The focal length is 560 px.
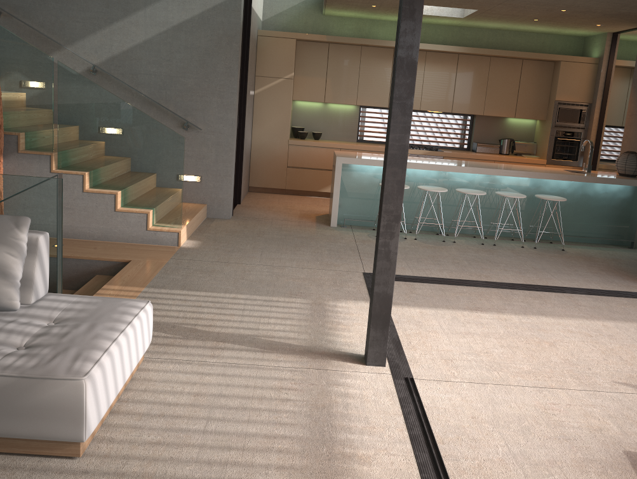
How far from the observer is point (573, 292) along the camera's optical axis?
5.36 metres

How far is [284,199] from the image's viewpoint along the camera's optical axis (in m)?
8.76

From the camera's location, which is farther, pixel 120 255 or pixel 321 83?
pixel 321 83

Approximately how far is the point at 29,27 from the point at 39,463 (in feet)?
19.1

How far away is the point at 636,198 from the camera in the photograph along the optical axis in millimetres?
7311

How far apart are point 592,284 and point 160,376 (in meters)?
4.37

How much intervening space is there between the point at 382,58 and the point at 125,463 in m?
7.64

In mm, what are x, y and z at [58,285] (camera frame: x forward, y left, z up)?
(3729, 1710, -298)

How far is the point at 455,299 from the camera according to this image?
16.3 ft

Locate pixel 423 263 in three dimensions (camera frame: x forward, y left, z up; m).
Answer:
(5.91, -1.10, -0.24)

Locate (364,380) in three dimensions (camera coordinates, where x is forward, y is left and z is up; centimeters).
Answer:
(339, -27, -82)

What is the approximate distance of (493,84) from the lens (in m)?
8.95

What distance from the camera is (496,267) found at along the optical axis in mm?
5965

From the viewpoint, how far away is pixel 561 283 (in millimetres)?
5591

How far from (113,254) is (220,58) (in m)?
2.78

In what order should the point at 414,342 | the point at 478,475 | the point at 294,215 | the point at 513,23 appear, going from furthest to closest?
1. the point at 513,23
2. the point at 294,215
3. the point at 414,342
4. the point at 478,475

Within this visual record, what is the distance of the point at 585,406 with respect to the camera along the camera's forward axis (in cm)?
334

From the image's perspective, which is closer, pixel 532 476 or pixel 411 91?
pixel 532 476

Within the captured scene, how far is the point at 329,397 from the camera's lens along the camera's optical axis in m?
3.17

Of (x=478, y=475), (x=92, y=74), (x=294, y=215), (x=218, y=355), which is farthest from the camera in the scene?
(x=294, y=215)

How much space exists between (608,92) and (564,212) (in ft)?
8.88

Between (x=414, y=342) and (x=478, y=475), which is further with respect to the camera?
(x=414, y=342)

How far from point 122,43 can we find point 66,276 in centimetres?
300
